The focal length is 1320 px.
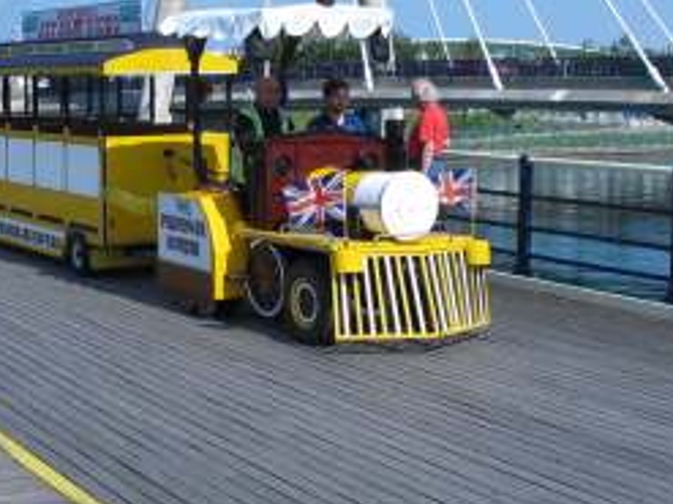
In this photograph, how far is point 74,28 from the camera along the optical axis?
17.1 metres

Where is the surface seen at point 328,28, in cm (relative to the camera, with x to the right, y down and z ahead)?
(-7, -195, 1151)

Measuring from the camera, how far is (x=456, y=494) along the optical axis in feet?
22.9

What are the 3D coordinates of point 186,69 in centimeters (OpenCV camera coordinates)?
(-157, -192, 1369)

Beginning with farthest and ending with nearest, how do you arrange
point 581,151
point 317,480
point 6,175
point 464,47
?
point 464,47
point 581,151
point 6,175
point 317,480

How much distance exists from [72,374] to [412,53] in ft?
152

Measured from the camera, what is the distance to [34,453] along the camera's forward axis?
767cm

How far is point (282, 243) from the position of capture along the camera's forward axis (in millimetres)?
11029

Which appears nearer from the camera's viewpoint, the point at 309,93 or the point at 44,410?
the point at 44,410

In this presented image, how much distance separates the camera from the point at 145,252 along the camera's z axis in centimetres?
1450

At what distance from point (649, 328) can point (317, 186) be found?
10.2 feet

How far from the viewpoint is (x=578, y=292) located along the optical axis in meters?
12.9

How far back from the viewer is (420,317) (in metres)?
10.6

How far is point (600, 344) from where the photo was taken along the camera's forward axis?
35.4ft

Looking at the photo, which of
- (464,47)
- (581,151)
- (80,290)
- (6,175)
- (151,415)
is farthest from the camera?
(464,47)

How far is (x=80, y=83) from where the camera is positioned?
1533 cm

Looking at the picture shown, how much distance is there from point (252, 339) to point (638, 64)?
24.8 metres

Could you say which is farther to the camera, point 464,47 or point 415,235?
point 464,47

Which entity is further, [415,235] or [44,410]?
[415,235]

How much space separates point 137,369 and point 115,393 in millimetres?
784

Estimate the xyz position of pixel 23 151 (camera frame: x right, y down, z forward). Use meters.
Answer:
(-3.94, -1.27, 16.29)

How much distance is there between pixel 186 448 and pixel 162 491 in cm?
81

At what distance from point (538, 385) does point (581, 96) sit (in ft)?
59.3
